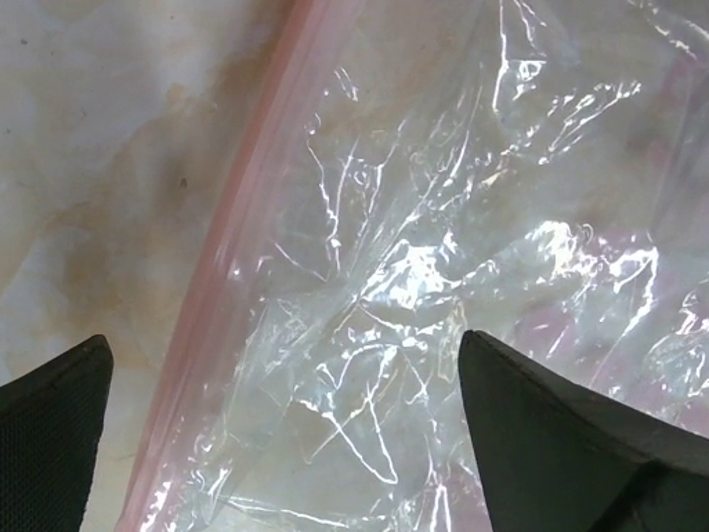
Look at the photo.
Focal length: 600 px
### Are the camera and point (648, 491) separated by more than 100 millimeters? Reply YES or NO.
NO

### Are the camera and the thin pinkish zipper strip located at (246, 214) separated by more than 430 millimeters? Reply YES or NO.
NO

### Are the camera and point (640, 340) separated by more than 640 millimeters? Reply YES or NO.
NO

### Are the camera and point (281, 165) separated by more than 300 millimeters? Reply YES or NO.
NO

### Are the camera and point (231, 259) separated by more than 460 millimeters? Reply YES or NO.
NO

